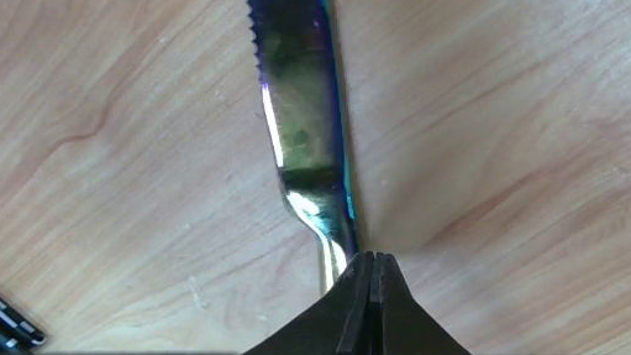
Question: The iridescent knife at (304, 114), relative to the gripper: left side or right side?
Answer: Left

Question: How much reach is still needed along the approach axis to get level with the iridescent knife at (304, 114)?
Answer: 2.3 cm

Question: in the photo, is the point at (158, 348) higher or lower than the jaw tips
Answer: Lower

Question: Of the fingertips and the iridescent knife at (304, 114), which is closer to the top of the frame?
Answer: The iridescent knife at (304, 114)

